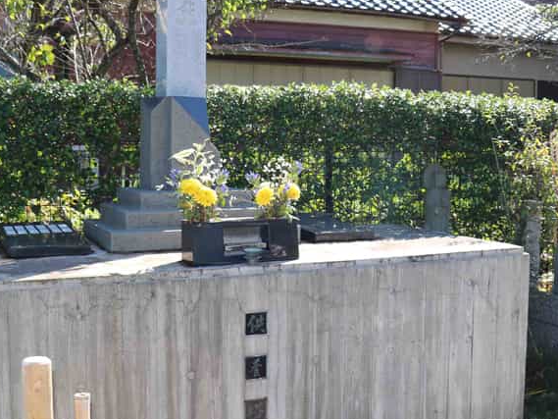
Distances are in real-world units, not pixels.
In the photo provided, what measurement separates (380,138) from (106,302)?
3302 mm

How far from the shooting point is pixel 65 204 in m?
5.56

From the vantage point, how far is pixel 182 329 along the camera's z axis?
4046 mm

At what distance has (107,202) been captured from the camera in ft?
17.7

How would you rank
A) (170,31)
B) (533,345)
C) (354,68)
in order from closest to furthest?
1. (170,31)
2. (533,345)
3. (354,68)

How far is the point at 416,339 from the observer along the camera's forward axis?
466 cm

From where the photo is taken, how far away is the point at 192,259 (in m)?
4.13

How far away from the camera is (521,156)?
651 cm

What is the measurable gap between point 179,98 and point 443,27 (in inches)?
376

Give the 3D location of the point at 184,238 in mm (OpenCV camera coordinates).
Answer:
(-521, 162, 4202)

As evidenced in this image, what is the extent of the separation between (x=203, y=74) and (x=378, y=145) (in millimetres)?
1911

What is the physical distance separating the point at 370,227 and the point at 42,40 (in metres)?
4.14

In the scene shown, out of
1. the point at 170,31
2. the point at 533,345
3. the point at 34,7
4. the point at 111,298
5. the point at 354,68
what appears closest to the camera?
the point at 111,298

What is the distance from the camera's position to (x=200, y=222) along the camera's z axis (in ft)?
13.7

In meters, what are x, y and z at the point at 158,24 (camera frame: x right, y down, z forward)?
(-0.84, -1.29, 5.24)

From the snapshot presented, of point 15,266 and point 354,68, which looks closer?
point 15,266

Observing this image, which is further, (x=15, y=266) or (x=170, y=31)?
(x=170, y=31)

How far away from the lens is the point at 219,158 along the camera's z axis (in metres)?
5.06

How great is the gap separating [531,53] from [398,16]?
3.37 metres

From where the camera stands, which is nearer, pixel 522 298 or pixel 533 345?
pixel 522 298

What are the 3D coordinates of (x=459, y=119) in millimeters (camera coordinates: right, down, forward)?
(1617, -809, 6687)

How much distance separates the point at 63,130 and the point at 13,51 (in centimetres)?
294

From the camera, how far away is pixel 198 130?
506cm
